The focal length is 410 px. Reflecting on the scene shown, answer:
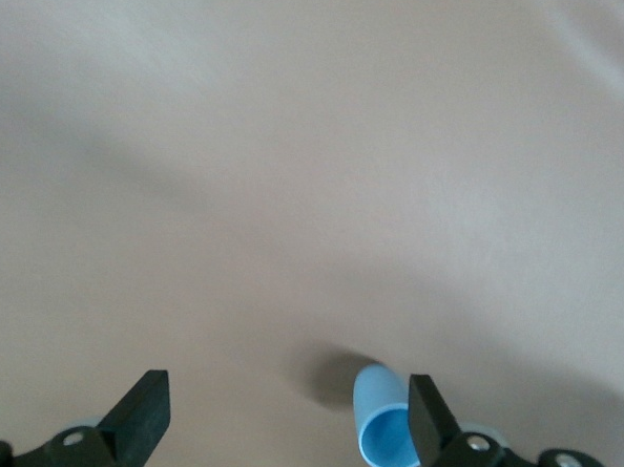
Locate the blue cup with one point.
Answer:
(382,432)

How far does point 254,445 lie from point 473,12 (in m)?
0.563

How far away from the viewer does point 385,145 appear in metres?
0.445

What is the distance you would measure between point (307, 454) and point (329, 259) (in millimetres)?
263

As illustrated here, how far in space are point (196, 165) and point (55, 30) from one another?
0.187 meters

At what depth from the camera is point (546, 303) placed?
49.0cm

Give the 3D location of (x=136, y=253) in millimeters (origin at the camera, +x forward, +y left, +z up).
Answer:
(457, 198, -23)

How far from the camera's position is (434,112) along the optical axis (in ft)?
1.445

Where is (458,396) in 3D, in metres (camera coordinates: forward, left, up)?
(0.509, -0.186, -0.207)

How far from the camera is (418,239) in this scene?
46.7 centimetres

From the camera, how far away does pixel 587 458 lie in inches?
3.74

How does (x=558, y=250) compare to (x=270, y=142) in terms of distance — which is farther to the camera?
(x=558, y=250)

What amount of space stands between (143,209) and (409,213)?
11.64 inches

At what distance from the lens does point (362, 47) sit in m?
0.425

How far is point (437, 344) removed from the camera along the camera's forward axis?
494 mm

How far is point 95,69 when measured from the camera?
418 mm

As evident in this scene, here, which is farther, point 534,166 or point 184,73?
point 534,166

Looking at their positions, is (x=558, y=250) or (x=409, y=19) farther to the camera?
(x=558, y=250)
